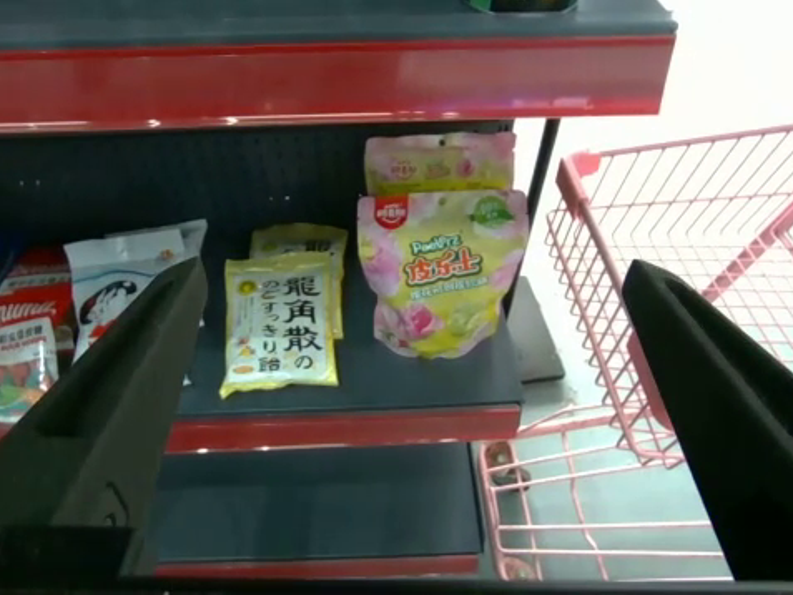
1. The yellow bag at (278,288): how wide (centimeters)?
about 12.1 centimeters
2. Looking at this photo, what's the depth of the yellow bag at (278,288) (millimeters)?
about 665 millimeters
